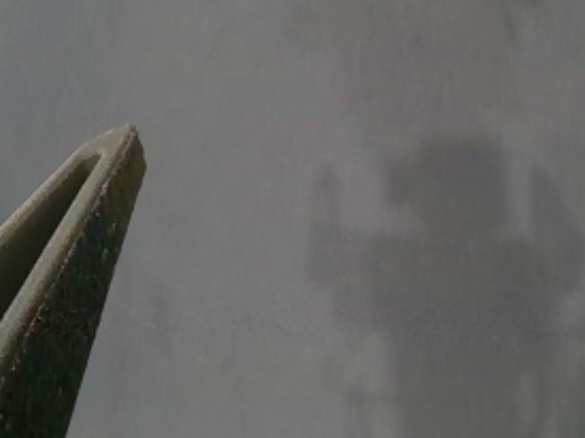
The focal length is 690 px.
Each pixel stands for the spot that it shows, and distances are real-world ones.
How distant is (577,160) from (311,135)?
0.131 m

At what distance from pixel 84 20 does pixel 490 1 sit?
0.209 meters

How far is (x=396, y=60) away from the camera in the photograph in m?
0.333

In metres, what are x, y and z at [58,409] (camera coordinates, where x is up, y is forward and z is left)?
(-0.024, 0.093, 0.030)

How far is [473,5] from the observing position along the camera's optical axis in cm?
32.1

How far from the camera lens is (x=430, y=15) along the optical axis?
326 millimetres

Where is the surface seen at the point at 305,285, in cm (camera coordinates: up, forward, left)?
(-3.4, 36.1, -0.7)

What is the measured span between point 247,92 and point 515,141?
0.447ft

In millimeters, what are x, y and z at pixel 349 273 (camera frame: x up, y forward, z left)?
(-27, 354, -30)

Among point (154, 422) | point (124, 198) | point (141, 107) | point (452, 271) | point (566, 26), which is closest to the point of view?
point (124, 198)

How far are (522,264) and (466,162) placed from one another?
0.057 metres

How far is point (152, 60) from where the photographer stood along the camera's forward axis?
1.182 feet

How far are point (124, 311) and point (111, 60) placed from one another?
134mm

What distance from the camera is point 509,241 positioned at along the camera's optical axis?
33.4 centimetres

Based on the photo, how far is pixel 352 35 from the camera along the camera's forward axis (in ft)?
1.103

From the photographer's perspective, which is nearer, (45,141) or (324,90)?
(324,90)

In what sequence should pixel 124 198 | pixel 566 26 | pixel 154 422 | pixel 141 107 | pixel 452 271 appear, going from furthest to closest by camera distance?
pixel 154 422
pixel 141 107
pixel 452 271
pixel 566 26
pixel 124 198

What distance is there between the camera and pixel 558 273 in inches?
13.01

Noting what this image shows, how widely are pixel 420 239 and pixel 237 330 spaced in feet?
0.356

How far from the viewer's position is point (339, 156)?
34.7 cm

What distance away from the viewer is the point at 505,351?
34.2 cm

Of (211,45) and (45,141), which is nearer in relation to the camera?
(211,45)

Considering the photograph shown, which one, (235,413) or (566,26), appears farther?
(235,413)
